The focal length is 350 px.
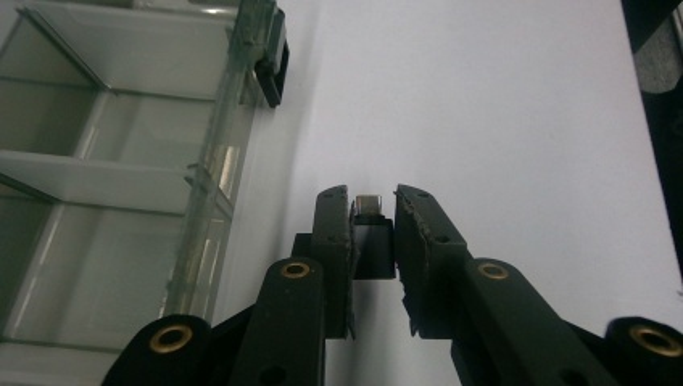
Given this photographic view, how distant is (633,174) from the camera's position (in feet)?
0.479

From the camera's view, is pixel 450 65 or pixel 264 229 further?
pixel 450 65

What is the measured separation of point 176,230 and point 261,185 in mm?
34

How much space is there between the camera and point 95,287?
11.7 cm

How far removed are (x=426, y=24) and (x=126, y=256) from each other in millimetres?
160

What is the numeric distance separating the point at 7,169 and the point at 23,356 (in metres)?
0.059

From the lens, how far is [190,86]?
134 millimetres

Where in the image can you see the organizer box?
(121, 161)

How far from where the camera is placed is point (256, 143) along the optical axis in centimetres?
14.0

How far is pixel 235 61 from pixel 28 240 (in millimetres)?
90

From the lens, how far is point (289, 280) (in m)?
0.067

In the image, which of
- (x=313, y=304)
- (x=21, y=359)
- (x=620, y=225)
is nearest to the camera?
(x=313, y=304)

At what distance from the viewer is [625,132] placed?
0.152 metres

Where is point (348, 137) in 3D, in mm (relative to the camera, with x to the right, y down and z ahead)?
(3, -23, 143)

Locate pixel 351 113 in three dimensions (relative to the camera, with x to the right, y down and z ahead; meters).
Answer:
(0.004, -0.034, 0.147)

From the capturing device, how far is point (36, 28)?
0.108m

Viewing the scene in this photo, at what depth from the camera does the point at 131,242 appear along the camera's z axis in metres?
0.122

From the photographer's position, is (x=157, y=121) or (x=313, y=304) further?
(x=157, y=121)
